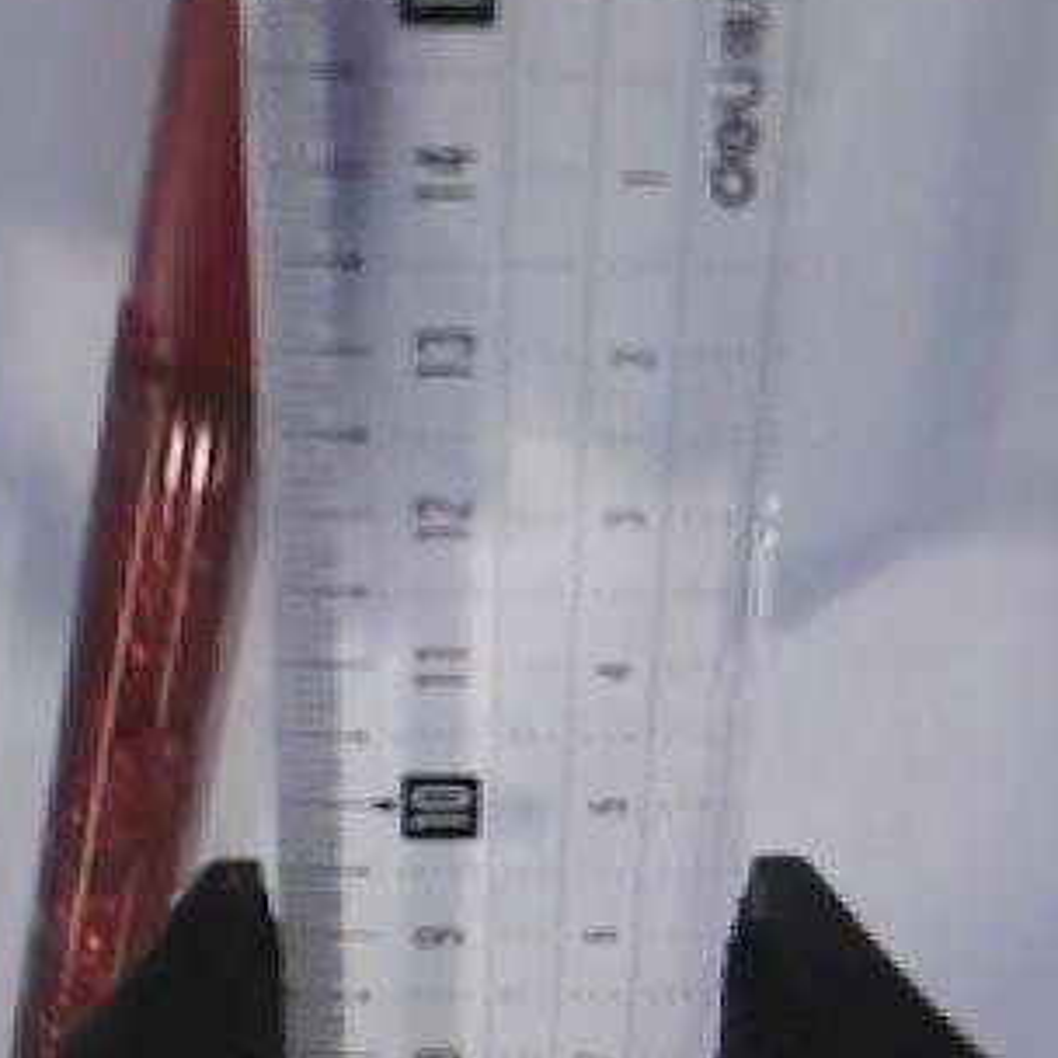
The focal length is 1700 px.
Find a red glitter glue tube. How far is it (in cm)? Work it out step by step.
Pixel: (175, 415)
Edges: (95, 498), (237, 518)
Size in the image = √((237 - 95)² + (518 - 498)²) = 143 px
Actual size ≈ 1.2 cm
Distance = focal length × actual size / size in the image = 1700 × 1.2 / 143 = 14.3 cm
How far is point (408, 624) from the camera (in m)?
0.108
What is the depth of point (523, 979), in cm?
12.0
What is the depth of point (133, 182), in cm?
14.7
